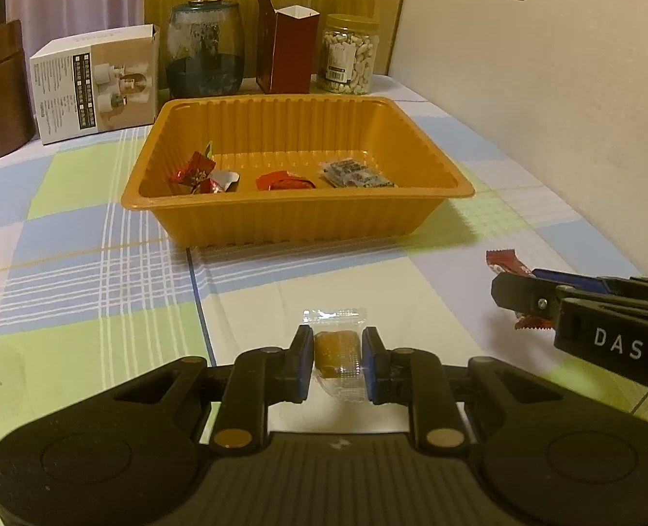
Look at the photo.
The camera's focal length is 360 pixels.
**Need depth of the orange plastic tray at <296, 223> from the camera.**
282 millimetres

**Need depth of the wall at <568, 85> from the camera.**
370 millimetres

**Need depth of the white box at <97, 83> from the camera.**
377 millimetres

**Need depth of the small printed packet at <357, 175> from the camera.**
344 millimetres

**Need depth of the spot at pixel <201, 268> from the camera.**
278 millimetres

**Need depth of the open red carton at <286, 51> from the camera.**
490 millimetres

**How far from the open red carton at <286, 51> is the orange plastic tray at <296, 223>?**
363 millimetres

